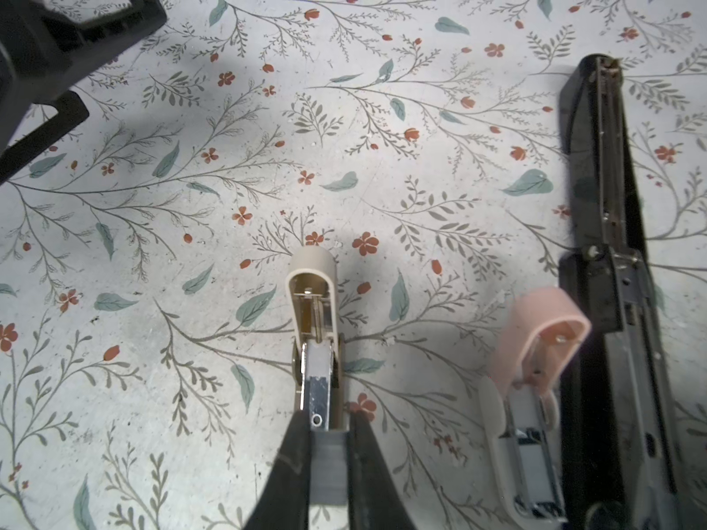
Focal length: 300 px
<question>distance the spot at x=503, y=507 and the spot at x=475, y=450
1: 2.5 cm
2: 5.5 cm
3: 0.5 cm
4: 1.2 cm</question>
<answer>1</answer>
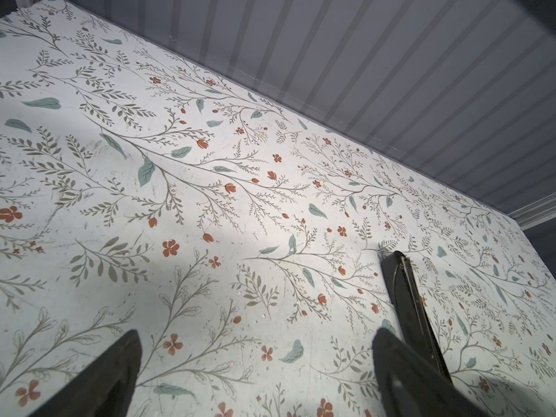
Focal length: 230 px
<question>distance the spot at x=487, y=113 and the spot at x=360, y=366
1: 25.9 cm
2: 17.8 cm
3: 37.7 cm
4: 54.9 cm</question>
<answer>4</answer>
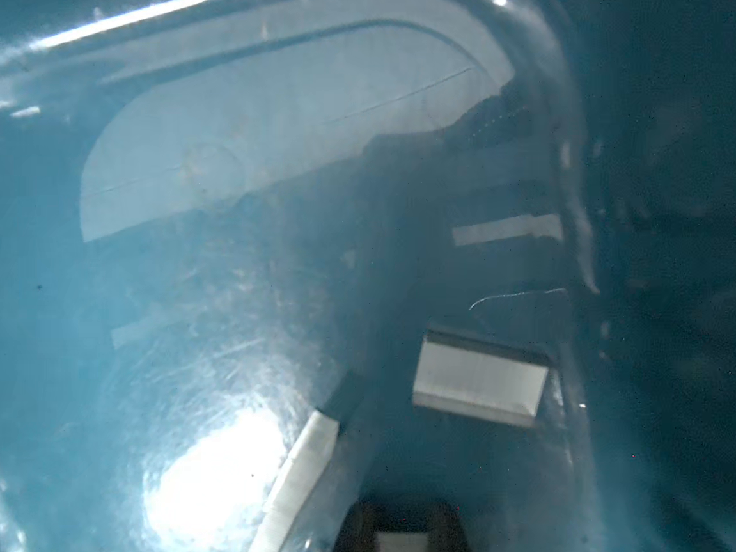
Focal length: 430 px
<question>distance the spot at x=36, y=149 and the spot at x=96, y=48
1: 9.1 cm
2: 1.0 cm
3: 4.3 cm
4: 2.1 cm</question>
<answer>4</answer>
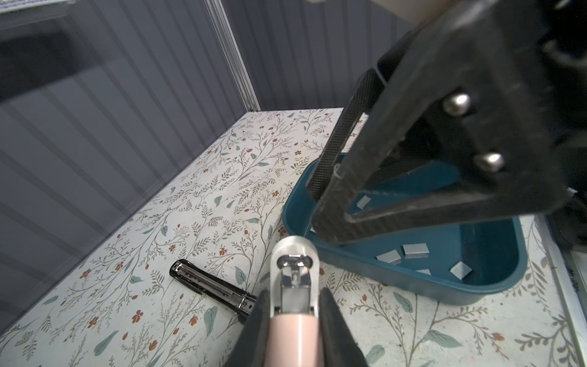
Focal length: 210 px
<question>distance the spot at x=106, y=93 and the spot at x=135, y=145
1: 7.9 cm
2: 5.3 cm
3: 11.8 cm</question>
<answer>3</answer>
